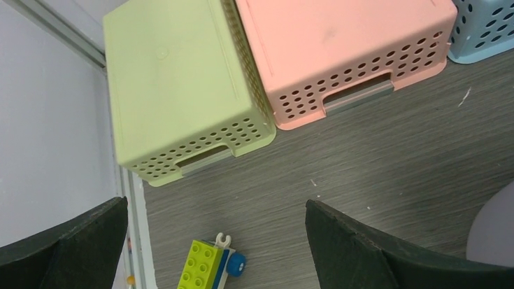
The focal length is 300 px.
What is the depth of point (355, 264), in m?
0.095
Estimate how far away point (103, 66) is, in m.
0.611
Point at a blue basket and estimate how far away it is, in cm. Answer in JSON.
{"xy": [483, 36], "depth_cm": 31.1}
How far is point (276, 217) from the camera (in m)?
0.375
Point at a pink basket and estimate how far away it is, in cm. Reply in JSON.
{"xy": [345, 48], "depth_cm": 31.0}
